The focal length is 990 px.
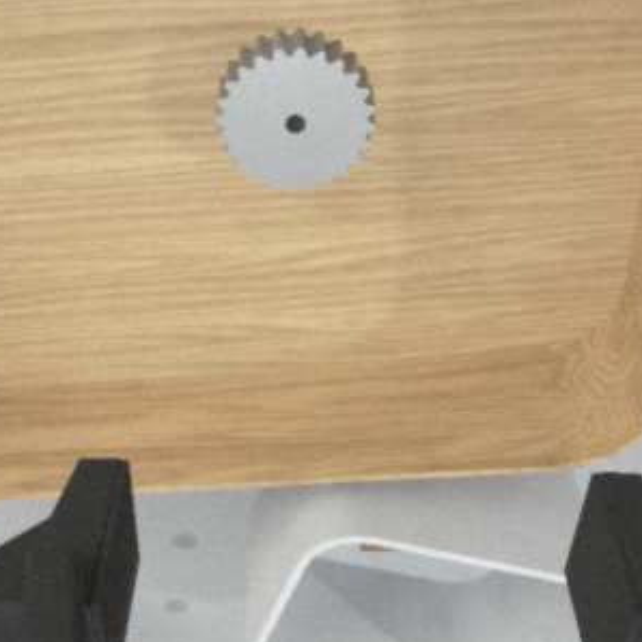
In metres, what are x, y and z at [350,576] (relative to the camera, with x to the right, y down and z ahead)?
(0.013, 0.117, 0.457)

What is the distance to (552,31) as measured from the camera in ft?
0.98

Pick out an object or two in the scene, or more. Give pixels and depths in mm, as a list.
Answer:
- bin (76, 20): 293 mm
- gear (296, 110): 297 mm

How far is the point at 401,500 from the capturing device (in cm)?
35.6

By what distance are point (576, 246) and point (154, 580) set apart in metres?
0.26

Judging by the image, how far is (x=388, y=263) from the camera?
353 mm

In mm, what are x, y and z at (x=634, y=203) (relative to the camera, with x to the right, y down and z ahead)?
(106, -40, 340)

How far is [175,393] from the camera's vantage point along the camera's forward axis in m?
0.38

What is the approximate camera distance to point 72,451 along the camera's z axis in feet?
1.17

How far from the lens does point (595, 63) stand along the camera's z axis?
307mm

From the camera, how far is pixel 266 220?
1.115 feet

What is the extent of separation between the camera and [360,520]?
0.34 m
